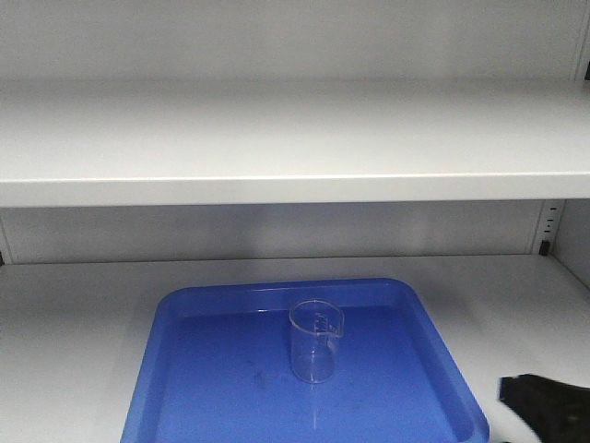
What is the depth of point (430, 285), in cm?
66.6
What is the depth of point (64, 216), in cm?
69.4
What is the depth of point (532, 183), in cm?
30.3
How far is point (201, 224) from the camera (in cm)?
71.1
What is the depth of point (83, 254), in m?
0.72
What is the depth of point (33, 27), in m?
0.58
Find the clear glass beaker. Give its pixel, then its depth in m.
(313, 352), 0.528 m
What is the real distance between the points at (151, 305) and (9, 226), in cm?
26.4
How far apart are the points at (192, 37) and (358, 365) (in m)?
0.46
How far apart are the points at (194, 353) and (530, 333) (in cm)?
41.8
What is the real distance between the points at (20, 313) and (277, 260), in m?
0.36
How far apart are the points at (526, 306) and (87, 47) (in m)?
0.68
